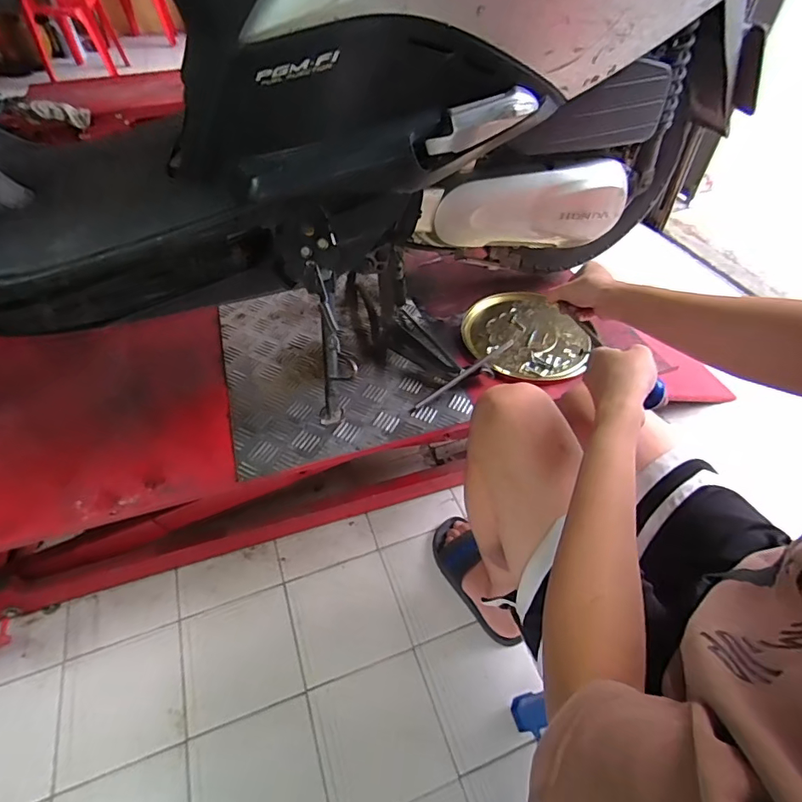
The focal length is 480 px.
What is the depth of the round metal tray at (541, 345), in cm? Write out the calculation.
Edges: (461, 338), (591, 339)
True span ≈ 25.7 cm
Span in pixels = √((591 - 461)² + (339 - 338)²) = 130 px
Distance = focal length × true span / span in pixels = 480 × 25.7 / 130 = 94.9 cm
